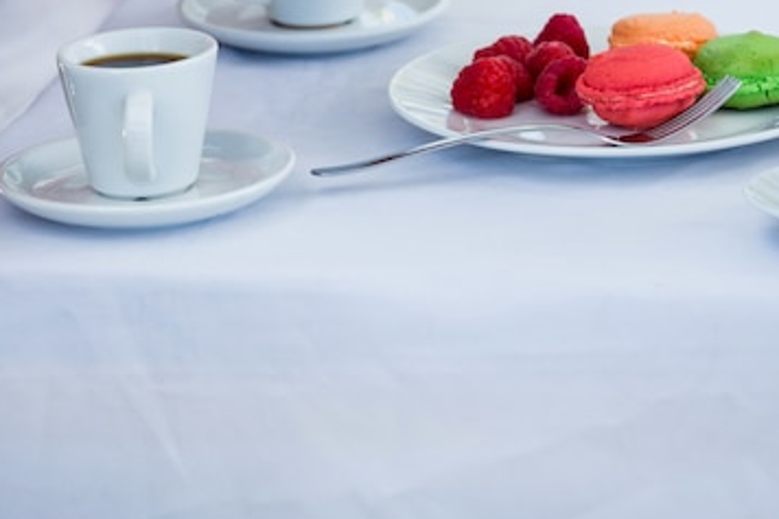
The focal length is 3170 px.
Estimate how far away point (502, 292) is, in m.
1.147
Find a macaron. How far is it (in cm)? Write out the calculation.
Location: (640, 84)
Edges: (576, 88), (705, 82)
Size in pixels = √((705 − 576)² + (88 − 82)²) = 129 px
Actual size ≈ 5.1 cm
Depth = focal length × actual size ÷ size in pixels = 3170 × 5.1 ÷ 129 = 125.3 cm
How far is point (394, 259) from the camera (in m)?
1.169
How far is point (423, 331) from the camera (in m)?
1.149
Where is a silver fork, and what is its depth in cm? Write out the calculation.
Location: (587, 128)
Edges: (311, 171), (740, 84)
Size in pixels = √((740 − 311)² + (171 − 84)²) = 438 px
Actual size ≈ 17.3 cm
Depth = focal length × actual size ÷ size in pixels = 3170 × 17.3 ÷ 438 = 125.2 cm
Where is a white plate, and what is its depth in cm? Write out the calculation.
Location: (88, 209)
Edges: (1, 193), (287, 174)
Size in pixels = √((287 − 1)² + (193 − 174)²) = 287 px
Actual size ≈ 11.2 cm
Depth = focal length × actual size ÷ size in pixels = 3170 × 11.2 ÷ 287 = 123.7 cm
